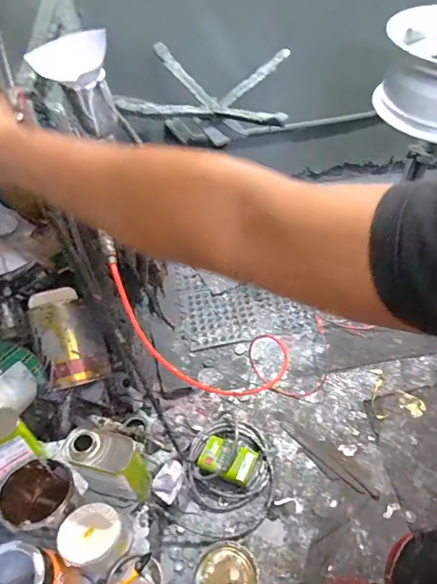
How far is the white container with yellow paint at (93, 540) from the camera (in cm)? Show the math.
Edges: (117, 511), (68, 565)
Physical size ≈ 12.5 cm
Size in the image = √((117 − 68)² + (565 − 511)²) = 73 px
Focal length ≈ 400 px
Distance from the camera = focal length × physical size ÷ size in the image = 400 × 12.5 ÷ 73 = 68.5 cm
